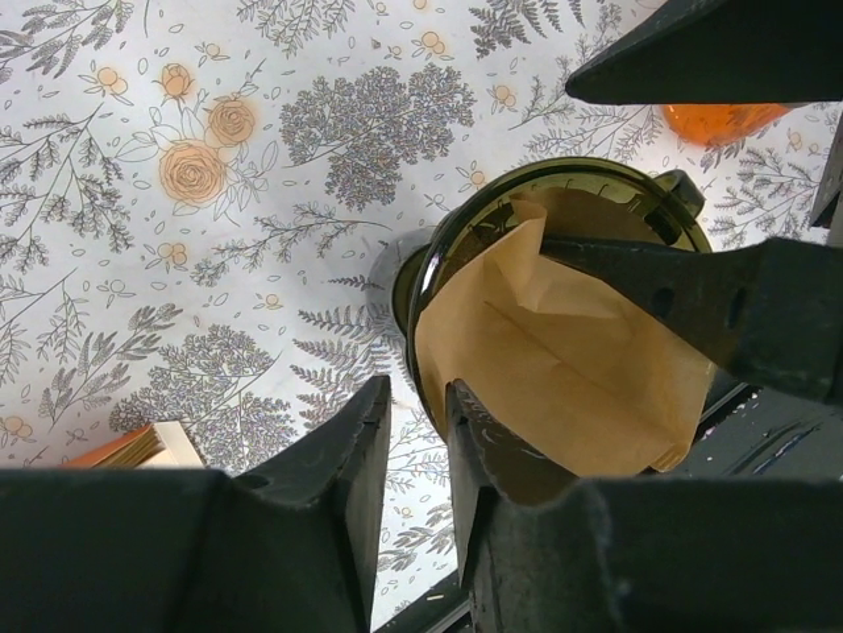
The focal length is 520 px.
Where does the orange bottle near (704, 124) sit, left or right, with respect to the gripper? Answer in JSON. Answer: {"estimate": "right"}
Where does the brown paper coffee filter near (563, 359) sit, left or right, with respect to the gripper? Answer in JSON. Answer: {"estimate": "right"}
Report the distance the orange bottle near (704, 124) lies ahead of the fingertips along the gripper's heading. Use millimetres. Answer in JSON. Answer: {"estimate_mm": 267}
